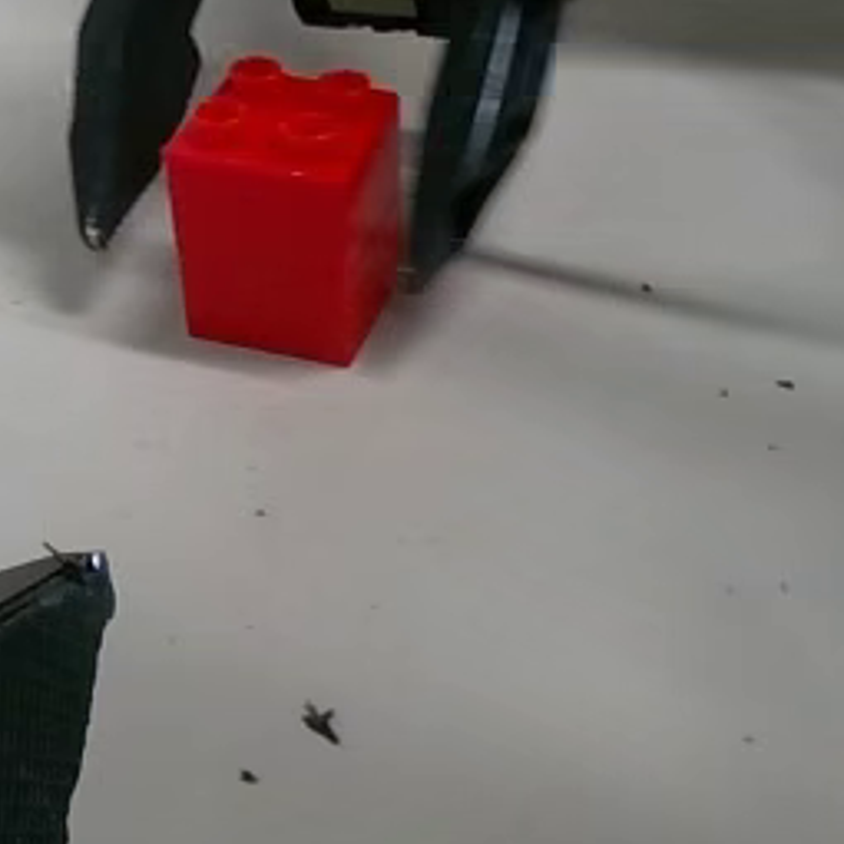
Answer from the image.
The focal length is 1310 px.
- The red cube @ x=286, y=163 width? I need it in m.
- The red cube @ x=286, y=163: about 0.040 m.
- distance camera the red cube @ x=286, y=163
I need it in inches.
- 8.1 in, roughly.
